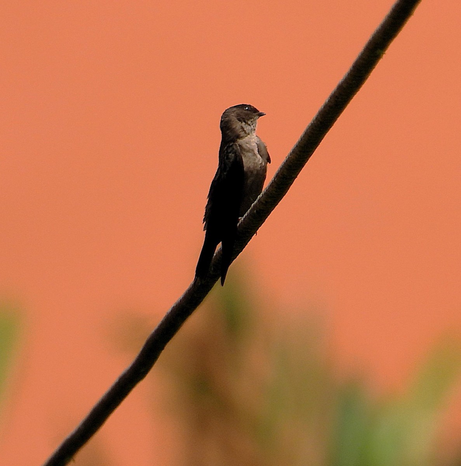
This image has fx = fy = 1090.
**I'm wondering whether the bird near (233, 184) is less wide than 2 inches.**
Yes.

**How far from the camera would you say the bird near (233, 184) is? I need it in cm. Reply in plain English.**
The bird near (233, 184) is at a depth of 72.2 centimetres.

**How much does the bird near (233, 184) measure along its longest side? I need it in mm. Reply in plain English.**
Along its longest axis, the bird near (233, 184) measures 122 millimetres.

